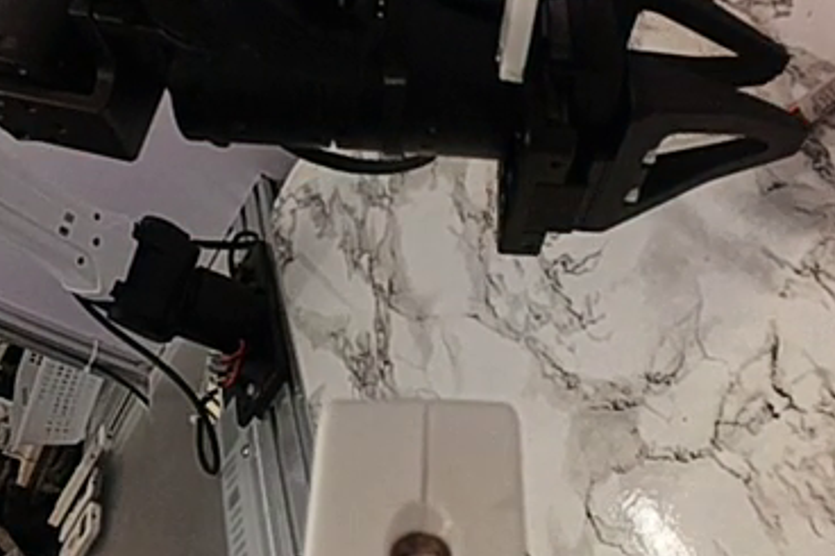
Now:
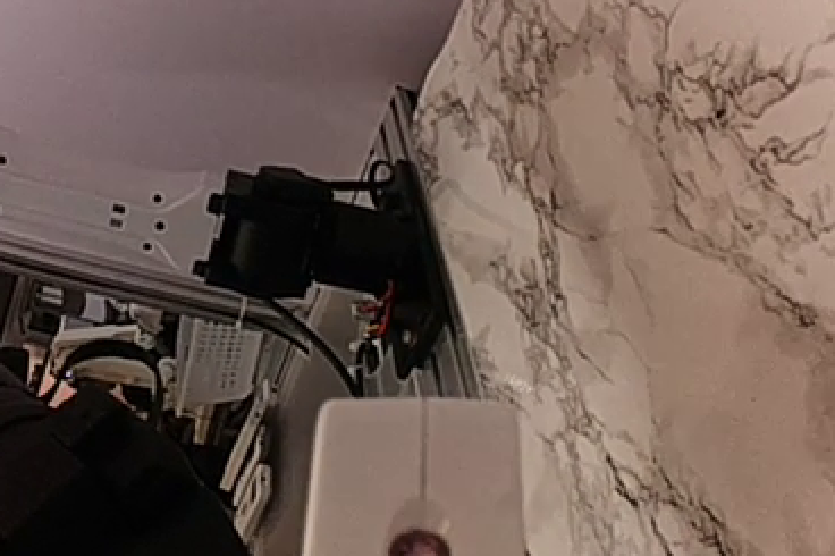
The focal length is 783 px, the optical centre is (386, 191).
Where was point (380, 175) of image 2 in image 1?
[243, 241]
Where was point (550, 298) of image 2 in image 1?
[379, 364]
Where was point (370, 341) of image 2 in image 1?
[217, 392]
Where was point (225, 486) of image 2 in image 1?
[53, 522]
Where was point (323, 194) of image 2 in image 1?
[191, 251]
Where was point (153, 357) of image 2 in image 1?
out of view
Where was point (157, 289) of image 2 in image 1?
[16, 325]
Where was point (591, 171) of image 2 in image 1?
[424, 266]
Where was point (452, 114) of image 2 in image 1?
[311, 206]
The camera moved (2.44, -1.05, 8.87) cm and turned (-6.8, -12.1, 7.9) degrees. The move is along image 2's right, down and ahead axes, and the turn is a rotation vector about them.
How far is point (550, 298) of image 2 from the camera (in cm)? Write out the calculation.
In image 1: (379, 364)
Lens distortion: small
Without the rotation = (379, 364) rotated by (6.8, 12.1, -7.9) degrees = (563, 259)
Parallax in y = 259 - 298 = -39 px
Pixels from centre = 259 - 191 = 68 px
Depth = (focal length × move down - pixels from centre × move ahead) / parallax = (783 × (-1.05) - 68 × 8.87) / (-39) = (-822.15 - 603.16) / (-39) = -1425.31 / (-39) = 36.5 cm
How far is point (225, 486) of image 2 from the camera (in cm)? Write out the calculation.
In image 1: (53, 522)
Lens distortion: too large to triangulate
Depth ≈ 92.7 cm
